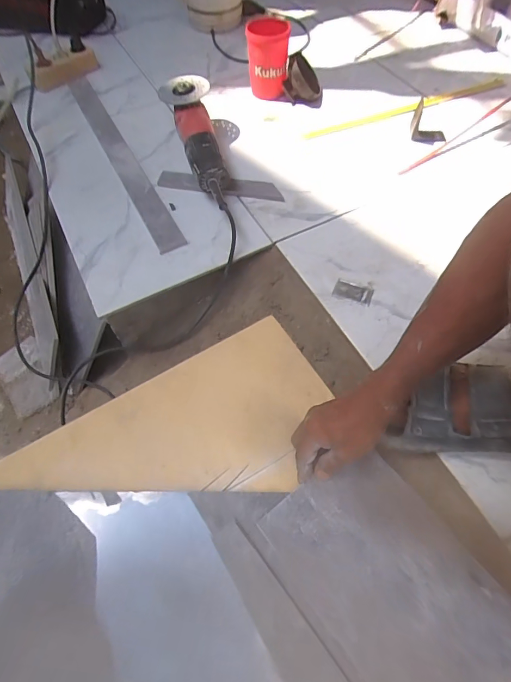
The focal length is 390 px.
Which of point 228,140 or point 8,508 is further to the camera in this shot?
point 228,140

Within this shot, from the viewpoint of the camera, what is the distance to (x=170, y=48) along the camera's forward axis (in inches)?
38.29

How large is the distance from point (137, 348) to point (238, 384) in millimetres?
258

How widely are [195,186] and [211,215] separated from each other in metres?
0.071

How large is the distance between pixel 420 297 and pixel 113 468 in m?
0.491

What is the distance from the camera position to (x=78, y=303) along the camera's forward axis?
0.764 metres

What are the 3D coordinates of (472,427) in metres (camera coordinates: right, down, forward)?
(0.233, 0.092, 0.419)

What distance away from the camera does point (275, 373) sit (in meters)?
0.537

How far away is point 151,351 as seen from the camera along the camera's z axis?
0.709 metres

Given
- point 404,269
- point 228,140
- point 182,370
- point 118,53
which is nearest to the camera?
point 182,370

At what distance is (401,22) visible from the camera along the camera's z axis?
1.057 m

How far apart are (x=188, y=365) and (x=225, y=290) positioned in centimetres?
16.9

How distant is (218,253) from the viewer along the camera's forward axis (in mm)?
647

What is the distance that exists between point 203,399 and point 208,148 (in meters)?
0.425

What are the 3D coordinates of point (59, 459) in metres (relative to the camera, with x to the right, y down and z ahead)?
(-0.254, 0.153, 0.504)

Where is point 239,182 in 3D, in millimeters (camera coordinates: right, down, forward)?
(-29, -293, 719)

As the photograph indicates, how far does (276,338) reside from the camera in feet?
1.870

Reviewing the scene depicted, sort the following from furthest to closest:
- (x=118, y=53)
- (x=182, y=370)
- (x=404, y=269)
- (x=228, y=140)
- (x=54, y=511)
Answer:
1. (x=118, y=53)
2. (x=228, y=140)
3. (x=404, y=269)
4. (x=182, y=370)
5. (x=54, y=511)

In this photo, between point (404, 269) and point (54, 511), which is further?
point (404, 269)

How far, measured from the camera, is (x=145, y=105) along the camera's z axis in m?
0.859

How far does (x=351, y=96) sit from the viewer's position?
87.4 centimetres

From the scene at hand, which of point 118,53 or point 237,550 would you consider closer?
point 237,550

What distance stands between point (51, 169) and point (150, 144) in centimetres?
19.8
